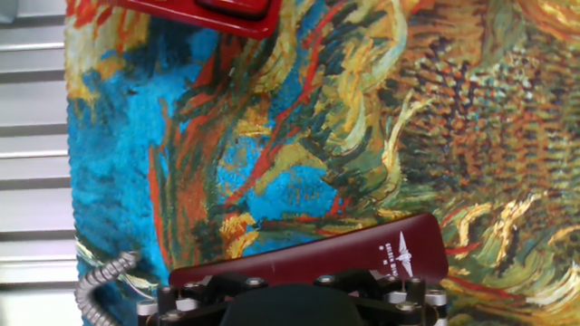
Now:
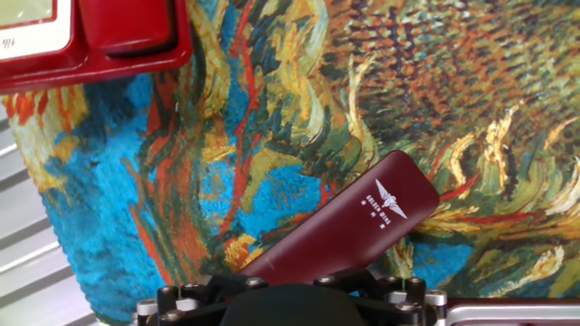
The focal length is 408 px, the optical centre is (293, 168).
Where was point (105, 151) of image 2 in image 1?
[147, 85]
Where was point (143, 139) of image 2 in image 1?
[188, 88]
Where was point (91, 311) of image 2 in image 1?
[72, 228]
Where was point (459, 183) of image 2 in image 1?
[461, 244]
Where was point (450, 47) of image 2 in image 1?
[503, 119]
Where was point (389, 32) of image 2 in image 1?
[454, 83]
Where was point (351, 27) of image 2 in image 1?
[421, 64]
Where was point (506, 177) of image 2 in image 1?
[504, 255]
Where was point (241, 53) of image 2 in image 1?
[312, 47]
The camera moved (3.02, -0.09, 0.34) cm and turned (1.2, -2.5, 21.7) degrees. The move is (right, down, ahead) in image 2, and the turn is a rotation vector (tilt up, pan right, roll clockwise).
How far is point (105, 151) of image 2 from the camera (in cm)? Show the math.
Same point in image 1: (147, 85)
Lens distortion: small
Corrected for the turn = (147, 85) rotated by (-1.2, 2.5, -21.7) degrees = (148, 150)
Shift in x = 148 − 105 = 43 px
Pixels from centre = 148 − 293 = -145 px
Depth = (focal length × move right − pixels from centre × move ahead) / shift = (408 × 3.02 − (-145) × 0.34) / 43 = (1232.16 − (-49.3)) / 43 = 1281.46 / 43 = 29.8 cm
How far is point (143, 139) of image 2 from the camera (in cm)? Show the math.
Same point in image 1: (188, 88)
Lens distortion: small
Corrected for the turn = (188, 88) rotated by (-1.2, 2.5, -21.7) degrees = (187, 138)
Shift in x = 187 − 143 = 44 px
Pixels from centre = 187 − 293 = -106 px
Depth = (focal length × move right − pixels from centre × move ahead) / shift = (408 × 3.02 − (-106) × 0.34) / 44 = (1232.16 − (-36.04)) / 44 = 1268.2 / 44 = 28.8 cm
